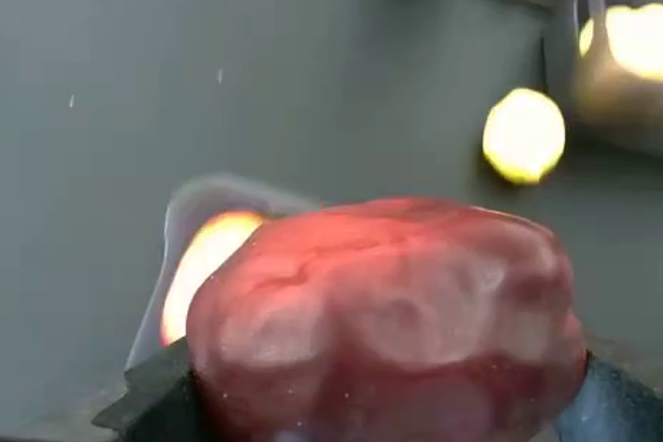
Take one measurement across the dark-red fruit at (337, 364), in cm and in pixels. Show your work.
Physical size ≈ 6.4 cm
Edge pixels: (201, 390), (576, 319)
Size in the image = √((576 − 201)² + (390 − 319)²) = 382 px
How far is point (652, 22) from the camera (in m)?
0.329
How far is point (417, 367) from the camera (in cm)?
6.7
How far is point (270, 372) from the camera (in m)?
0.068
